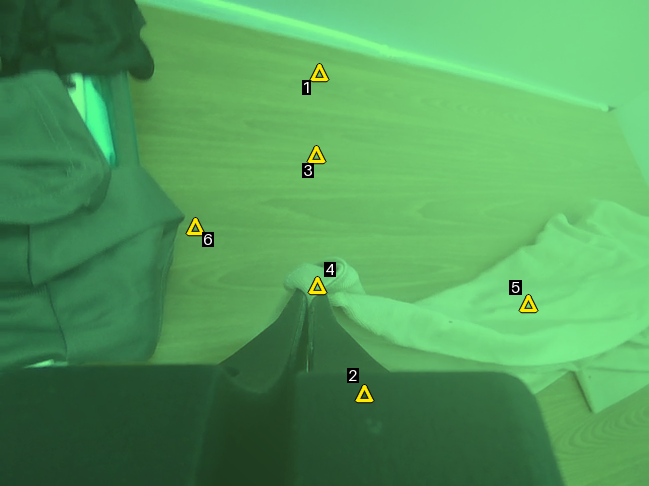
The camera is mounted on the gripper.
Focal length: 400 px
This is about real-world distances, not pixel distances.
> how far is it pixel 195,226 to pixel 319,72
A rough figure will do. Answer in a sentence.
The direct distance between pixel 195,226 and pixel 319,72 works out to 0.26 metres.
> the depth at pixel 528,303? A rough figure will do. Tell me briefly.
The range from the camera to pixel 528,303 is 0.44 metres.
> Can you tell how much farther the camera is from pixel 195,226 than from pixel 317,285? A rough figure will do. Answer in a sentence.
Along the optical axis, pixel 195,226 is offset behind pixel 317,285 by 0.21 metres.
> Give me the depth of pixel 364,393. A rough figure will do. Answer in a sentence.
The distance between the camera and pixel 364,393 comes out to 0.03 metres.
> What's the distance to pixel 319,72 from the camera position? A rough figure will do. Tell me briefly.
In camera coordinates, pixel 319,72 has a depth of 0.49 metres.
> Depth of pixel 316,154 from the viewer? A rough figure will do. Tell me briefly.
The distance between the lens and pixel 316,154 is 0.44 metres.
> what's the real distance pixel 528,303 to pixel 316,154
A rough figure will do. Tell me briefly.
Between pixel 528,303 and pixel 316,154, the distance is 0.29 metres.
